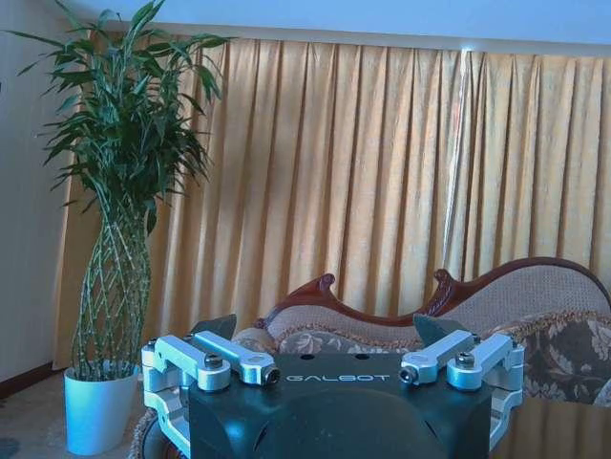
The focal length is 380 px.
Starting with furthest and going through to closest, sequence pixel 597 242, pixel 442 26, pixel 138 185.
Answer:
pixel 597 242, pixel 442 26, pixel 138 185

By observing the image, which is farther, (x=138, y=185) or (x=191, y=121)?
(x=191, y=121)

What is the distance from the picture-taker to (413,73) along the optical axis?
2427mm

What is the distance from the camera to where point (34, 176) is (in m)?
2.261

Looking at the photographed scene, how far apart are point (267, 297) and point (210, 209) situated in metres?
0.694

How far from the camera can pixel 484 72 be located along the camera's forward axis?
7.921 ft

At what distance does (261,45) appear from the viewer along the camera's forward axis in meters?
2.502

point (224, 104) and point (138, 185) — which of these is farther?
point (224, 104)

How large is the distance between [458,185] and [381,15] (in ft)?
3.600

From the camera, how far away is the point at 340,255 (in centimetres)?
242.5

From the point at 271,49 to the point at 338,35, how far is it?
45.6cm

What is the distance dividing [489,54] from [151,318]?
2797 millimetres

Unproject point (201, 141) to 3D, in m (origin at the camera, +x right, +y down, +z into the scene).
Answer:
(-0.692, -0.613, 2.466)

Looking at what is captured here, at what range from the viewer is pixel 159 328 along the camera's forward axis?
8.073 ft

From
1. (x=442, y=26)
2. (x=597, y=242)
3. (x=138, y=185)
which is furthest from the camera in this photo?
(x=597, y=242)

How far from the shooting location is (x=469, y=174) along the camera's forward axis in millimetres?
2386

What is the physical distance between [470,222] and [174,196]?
1910 mm

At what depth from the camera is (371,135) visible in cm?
242.9

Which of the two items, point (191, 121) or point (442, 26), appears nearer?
point (442, 26)

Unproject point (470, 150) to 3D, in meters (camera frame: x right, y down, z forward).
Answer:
(1.039, -0.535, 2.390)

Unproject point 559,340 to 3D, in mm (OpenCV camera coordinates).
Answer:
(1032, 434, 1525)

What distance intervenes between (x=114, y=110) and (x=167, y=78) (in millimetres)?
340

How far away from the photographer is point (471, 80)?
240.5 centimetres
